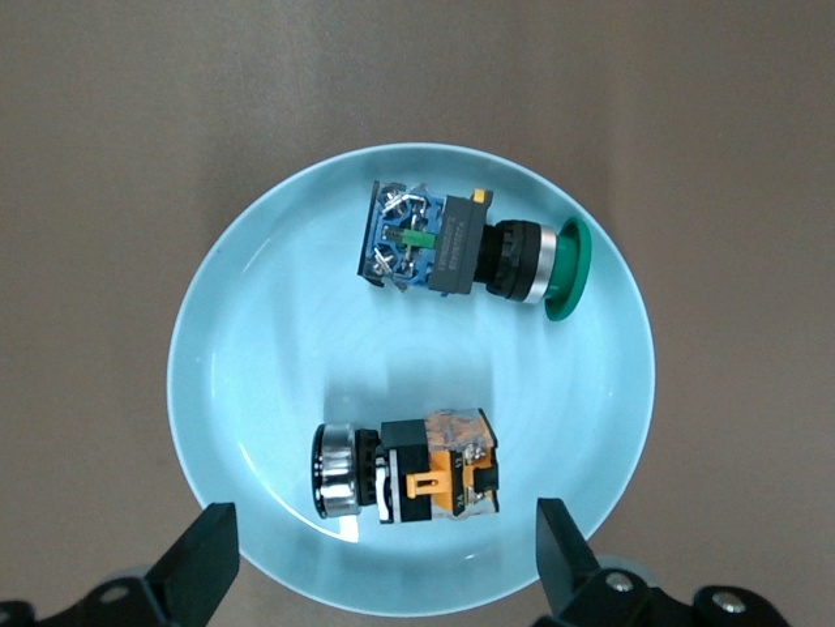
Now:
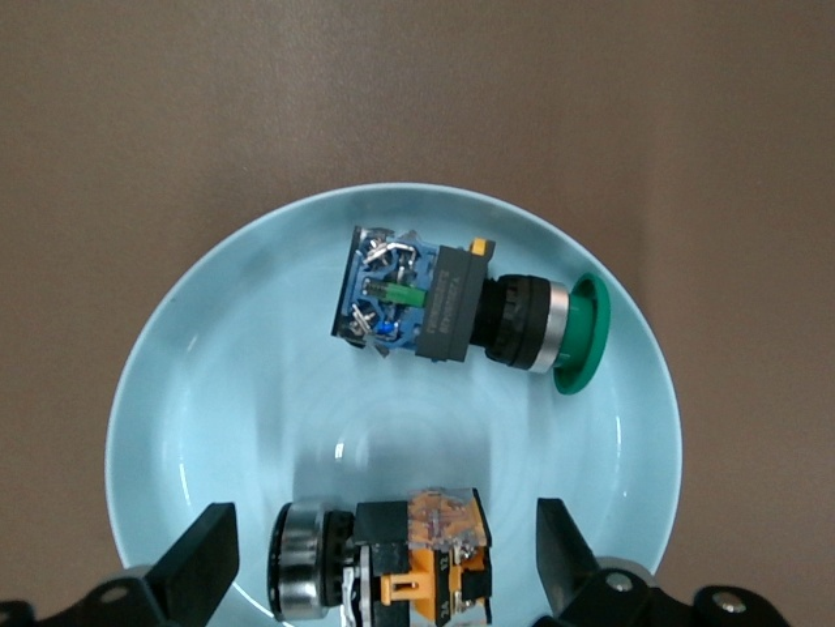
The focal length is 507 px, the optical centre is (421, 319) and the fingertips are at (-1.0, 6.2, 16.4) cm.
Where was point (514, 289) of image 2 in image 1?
[510, 231]
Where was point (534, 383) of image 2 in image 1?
[528, 312]
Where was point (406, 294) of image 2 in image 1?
[419, 238]
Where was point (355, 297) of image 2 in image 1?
[376, 241]
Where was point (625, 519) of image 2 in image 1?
[608, 431]
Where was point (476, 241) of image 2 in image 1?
[477, 191]
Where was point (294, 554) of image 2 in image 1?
[332, 465]
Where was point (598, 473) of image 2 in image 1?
[585, 393]
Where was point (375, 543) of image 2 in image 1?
[401, 447]
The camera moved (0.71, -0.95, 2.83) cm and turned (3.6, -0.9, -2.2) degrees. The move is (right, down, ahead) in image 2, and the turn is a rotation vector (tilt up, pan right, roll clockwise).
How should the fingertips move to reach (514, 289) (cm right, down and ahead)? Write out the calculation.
Match in image 1: (510, 231)
Lens distortion: small
With the camera's turn undone = (510, 231) rotated by (-3.6, 0.9, 2.2) degrees = (520, 267)
Shift in y = 267 - 289 = -22 px
Pixels from centre = 267 - 319 = -52 px
Depth = (focal length · move down - pixels from centre · move ahead) / shift = (507 · (-0.95) - (-52) · 2.83) / (-22) = (-481.65 - (-147.16)) / (-22) = -334.49 / (-22) = 15.2 cm
Right of the camera = (x - centre x) · depth / focal length = (514 - 421) · 15.2 / 507 = 2.8 cm
Down from the camera = (y - centre y) · depth / focal length = (289 - 319) · 15.2 / 507 = -0.9 cm
Offset = (right, down, depth) - fingertips = (2.8, -0.9, 15.2) - (-1.0, 6.2, 16.4) = (3.8, -7.1, -1.2) cm
Between the fingers? no
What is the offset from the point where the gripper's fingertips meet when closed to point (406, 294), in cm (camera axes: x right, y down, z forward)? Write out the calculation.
Match in image 1: (419, 238)
Lens distortion: small
With the camera's turn undone = (419, 238) rotated by (-3.6, 0.9, 2.2) degrees = (429, 271)
Shift in x = 429 - 406 = 23 px
Pixels from centre = 429 - 421 = 8 px
Depth = (focal length · move right - pixels from centre · move ahead) / shift = (507 · 0.71 - 8 · 2.83) / 23 = (359.97 - 22.64) / 23 = 337.33 / 23 = 14.7 cm
Right of the camera = (x - centre x) · depth / focal length = (406 - 421) · 14.7 / 507 = -0.4 cm
Down from the camera = (y - centre y) · depth / focal length = (294 - 319) · 14.7 / 507 = -0.7 cm
Offset = (right, down, depth) - fingertips = (-0.4, -0.7, 14.7) - (-1.0, 6.2, 16.4) = (0.6, -6.9, -1.7) cm
Between the fingers? no
